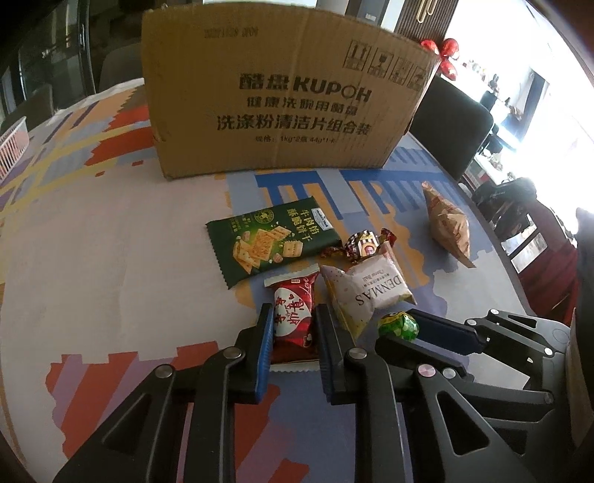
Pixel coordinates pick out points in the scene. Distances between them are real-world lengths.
measured distance the spot at x=384, y=104 to the spot at x=405, y=364: 194 mm
the spot at x=476, y=257 depth from viewpoint: 201 mm
estimated 3D distance, the spot at x=439, y=191 to the spot at x=131, y=197: 349 mm
deeper object, the spot at x=117, y=292 vs the spot at x=439, y=191: The spot at x=439, y=191
spatial distance the spot at x=476, y=257 to the spot at x=297, y=268: 212 mm
camera-to-spot at x=131, y=197 distance: 162 mm
